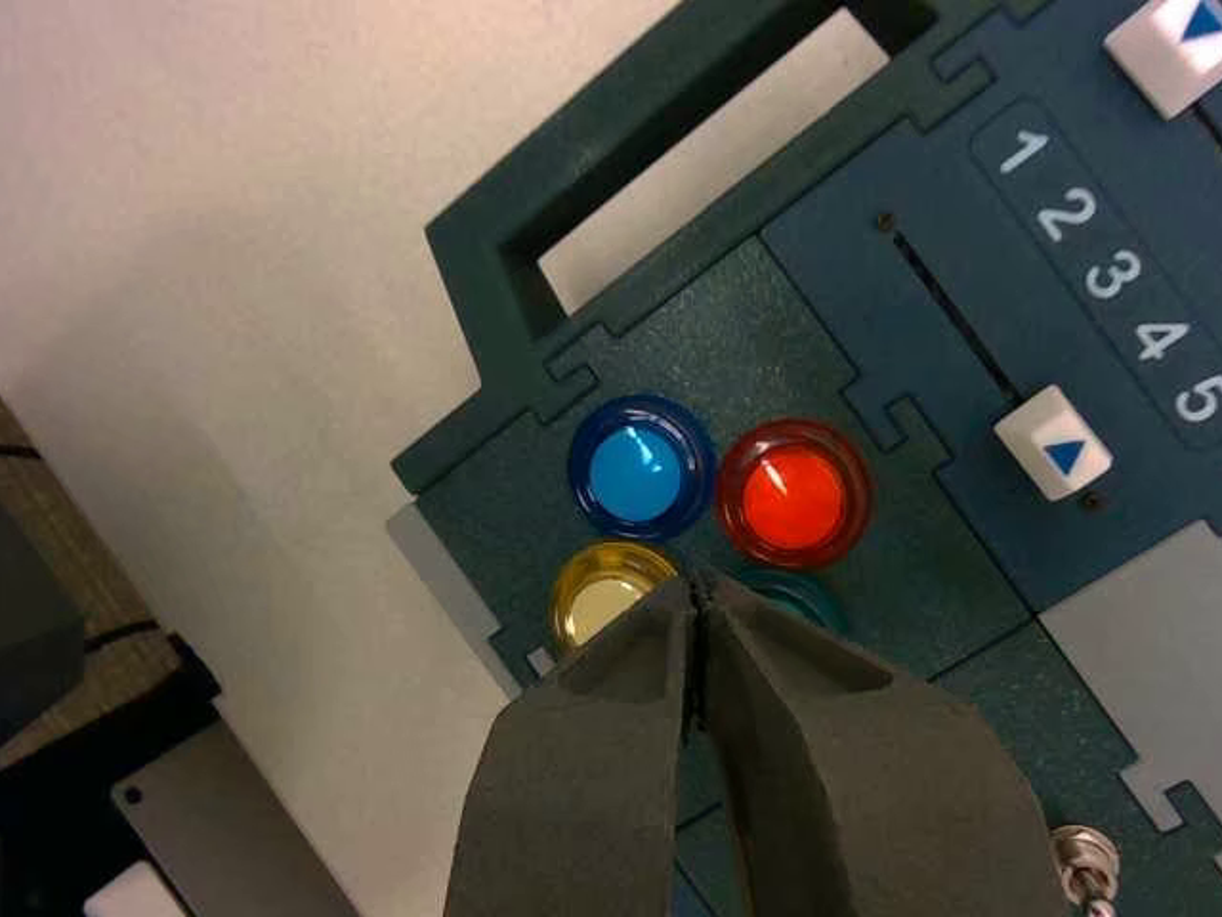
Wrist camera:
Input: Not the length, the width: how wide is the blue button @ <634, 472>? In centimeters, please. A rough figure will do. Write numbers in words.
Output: Two centimetres.
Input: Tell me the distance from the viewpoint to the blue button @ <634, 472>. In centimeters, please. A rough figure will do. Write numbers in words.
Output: Eighteen centimetres.
